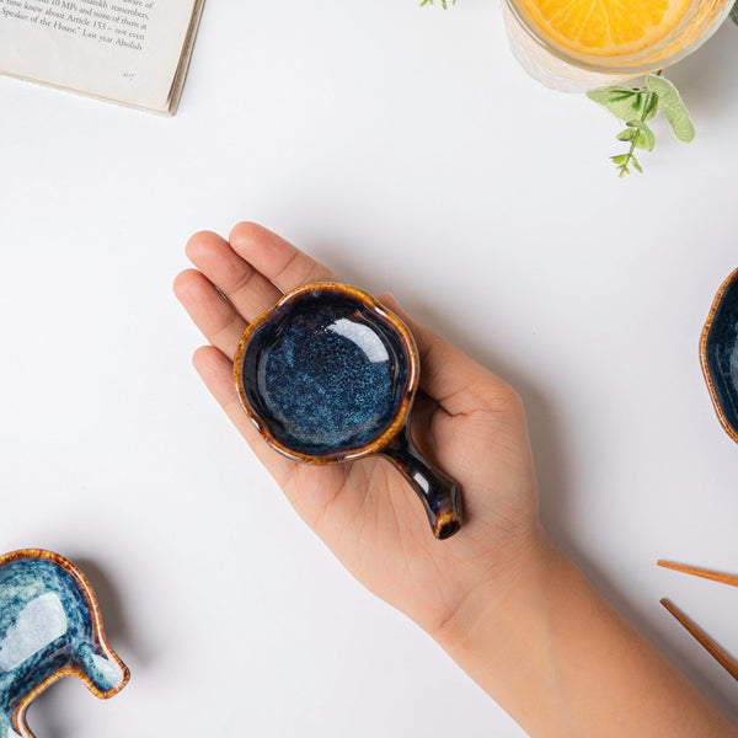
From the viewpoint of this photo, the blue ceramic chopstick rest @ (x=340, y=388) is 42 cm away.
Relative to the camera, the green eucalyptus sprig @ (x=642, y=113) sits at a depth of 41 cm.
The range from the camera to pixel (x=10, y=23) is 43 cm.
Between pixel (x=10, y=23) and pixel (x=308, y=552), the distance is 23 cm.
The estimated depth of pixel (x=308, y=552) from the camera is 44 cm.
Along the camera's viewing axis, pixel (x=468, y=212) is 44 cm out.
